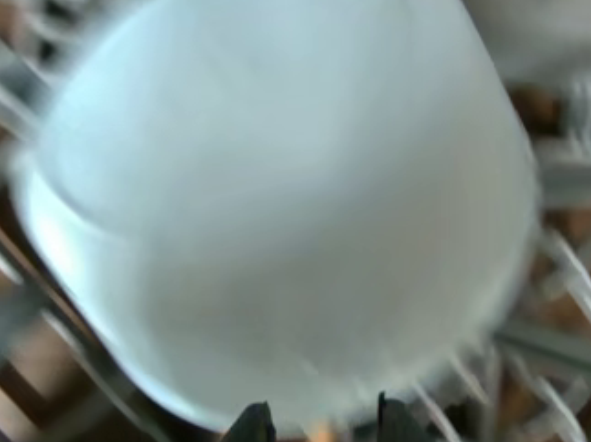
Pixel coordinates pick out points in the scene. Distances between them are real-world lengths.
**Question:** I'd like to know the distance between the spot at pixel [322, 86] and the spot at pixel [476, 17].
**Answer:** about 91 mm

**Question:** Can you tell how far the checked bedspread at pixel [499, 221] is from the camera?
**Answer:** not in this picture

**Question:** Where in the image can you see the white bowl?
**Answer:** [280, 181]

**Question:** Of the spot at pixel [286, 13] and the spot at pixel [52, 315], which one is farther from the camera?
**Answer:** the spot at pixel [52, 315]

